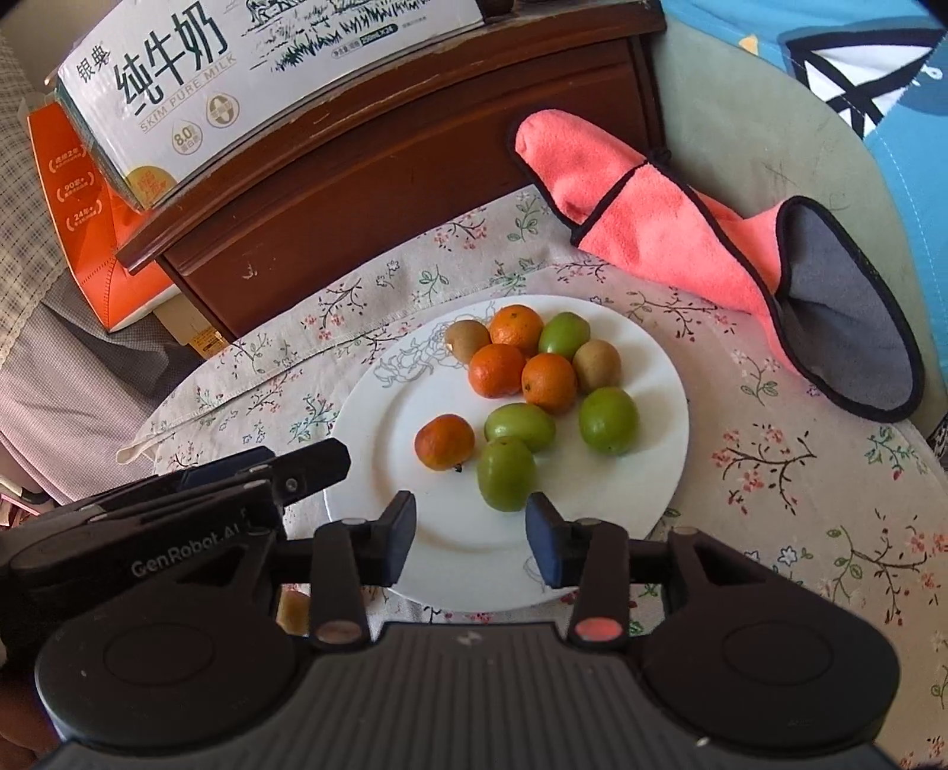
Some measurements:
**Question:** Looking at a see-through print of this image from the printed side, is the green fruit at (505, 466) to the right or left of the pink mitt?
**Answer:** left

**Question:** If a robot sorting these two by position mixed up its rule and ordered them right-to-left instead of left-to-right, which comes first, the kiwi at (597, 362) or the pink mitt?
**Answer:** the pink mitt

